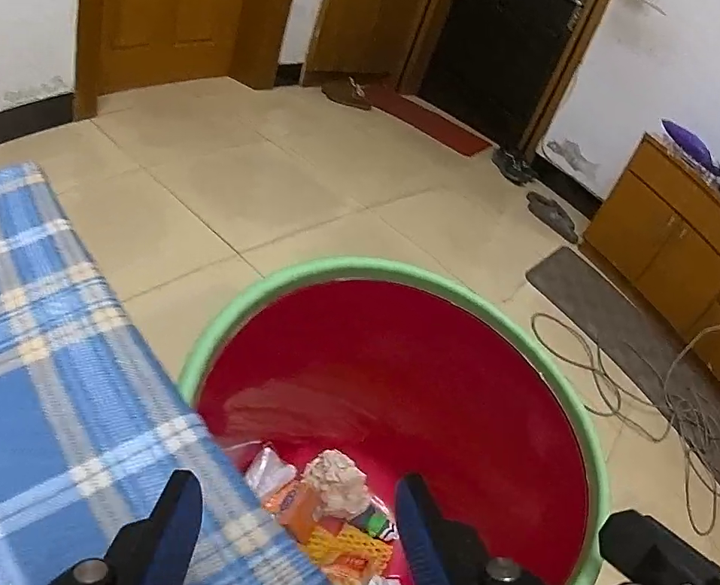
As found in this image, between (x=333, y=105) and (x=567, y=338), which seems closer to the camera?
(x=567, y=338)

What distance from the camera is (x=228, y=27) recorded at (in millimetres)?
1900

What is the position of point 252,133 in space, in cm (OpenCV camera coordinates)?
(-38.7, -61.0, 164.7)

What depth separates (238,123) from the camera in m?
1.695

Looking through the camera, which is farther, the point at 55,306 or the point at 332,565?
the point at 332,565

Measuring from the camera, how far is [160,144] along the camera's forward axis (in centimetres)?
142.2

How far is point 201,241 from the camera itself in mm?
1110

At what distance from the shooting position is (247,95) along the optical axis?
1943 millimetres

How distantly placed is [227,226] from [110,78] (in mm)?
1106

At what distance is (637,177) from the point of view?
1516 millimetres

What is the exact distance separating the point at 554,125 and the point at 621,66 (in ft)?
1.717

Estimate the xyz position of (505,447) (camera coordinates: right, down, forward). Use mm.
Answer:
(108, 108, 311)

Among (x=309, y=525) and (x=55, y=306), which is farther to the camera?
(x=309, y=525)

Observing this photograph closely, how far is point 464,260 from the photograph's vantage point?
142.8cm

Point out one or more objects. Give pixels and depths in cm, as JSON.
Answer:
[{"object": "crumpled paper ball", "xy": [338, 479], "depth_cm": 39.5}]

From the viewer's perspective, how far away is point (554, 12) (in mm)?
2011

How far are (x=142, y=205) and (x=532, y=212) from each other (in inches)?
61.34

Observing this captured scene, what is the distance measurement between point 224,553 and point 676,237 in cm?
185.0
